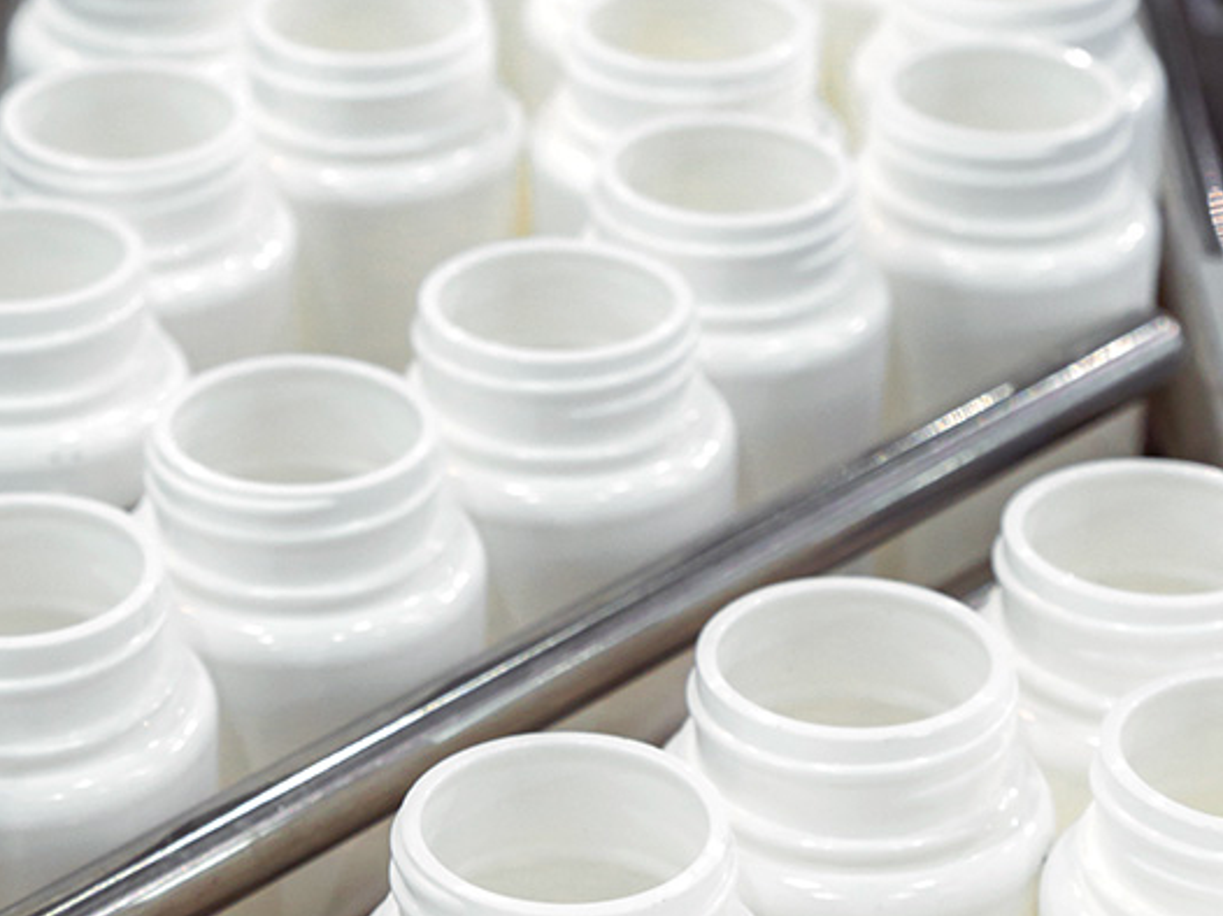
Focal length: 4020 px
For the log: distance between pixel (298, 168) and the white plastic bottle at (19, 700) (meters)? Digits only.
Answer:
0.15
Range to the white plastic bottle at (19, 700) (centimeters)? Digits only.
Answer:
48
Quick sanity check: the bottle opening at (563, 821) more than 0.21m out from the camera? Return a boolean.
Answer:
true
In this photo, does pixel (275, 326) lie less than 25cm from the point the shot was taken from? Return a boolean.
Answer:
false
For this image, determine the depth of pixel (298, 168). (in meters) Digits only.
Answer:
0.61
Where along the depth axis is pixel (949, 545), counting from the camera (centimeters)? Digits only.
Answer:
59
